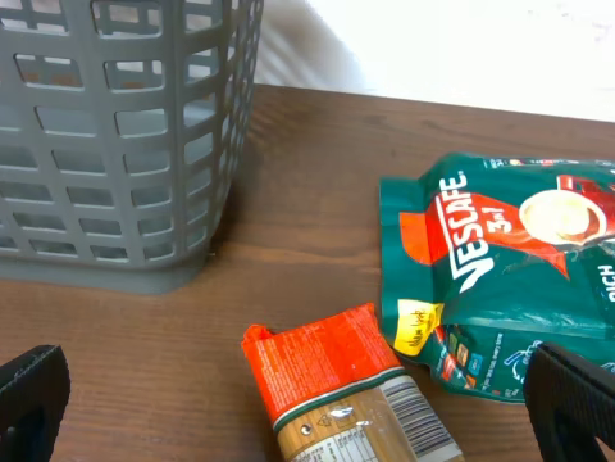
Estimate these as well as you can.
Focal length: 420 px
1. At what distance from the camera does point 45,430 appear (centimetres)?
About 9 cm
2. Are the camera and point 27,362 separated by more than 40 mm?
Yes
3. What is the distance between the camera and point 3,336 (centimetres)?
About 25 cm
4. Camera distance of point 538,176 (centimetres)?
About 31 cm
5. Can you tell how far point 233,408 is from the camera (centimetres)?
About 24 cm
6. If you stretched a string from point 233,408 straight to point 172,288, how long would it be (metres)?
About 0.10 m
